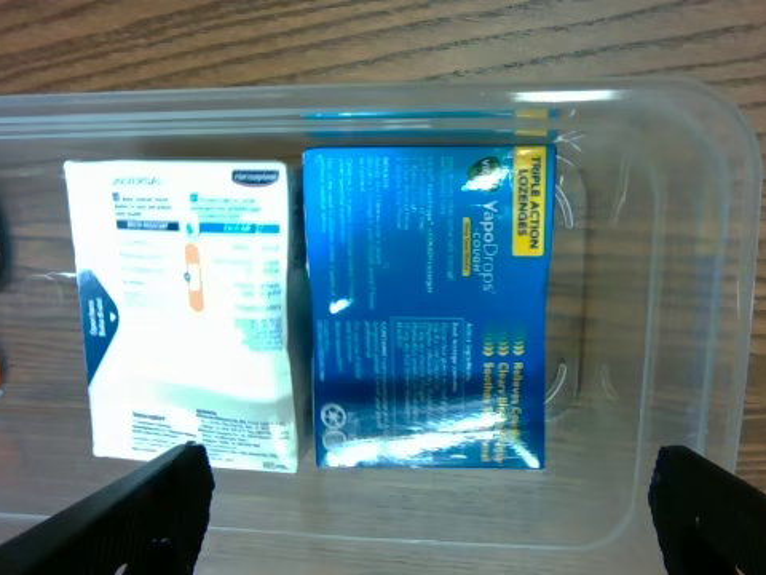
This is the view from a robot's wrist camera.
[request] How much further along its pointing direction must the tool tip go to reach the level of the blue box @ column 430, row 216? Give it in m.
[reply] 0.088
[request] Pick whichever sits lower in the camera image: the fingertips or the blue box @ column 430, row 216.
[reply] the fingertips
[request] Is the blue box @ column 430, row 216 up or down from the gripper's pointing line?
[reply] up
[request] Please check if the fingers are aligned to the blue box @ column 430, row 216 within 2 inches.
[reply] yes
